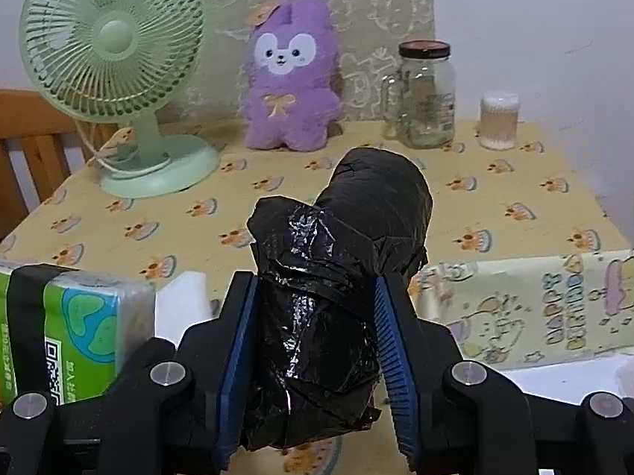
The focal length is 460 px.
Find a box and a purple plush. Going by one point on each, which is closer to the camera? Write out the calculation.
Box: at (77, 325), depth ≈ 10.9 cm
Purple plush: at (289, 106), depth ≈ 62.4 cm
Compare the depths: 10.9 < 62.4
Closer: box
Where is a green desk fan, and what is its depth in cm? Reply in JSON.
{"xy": [110, 35], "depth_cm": 42.6}
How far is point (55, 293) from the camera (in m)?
0.113
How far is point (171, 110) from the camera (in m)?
0.766
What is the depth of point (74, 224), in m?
0.499
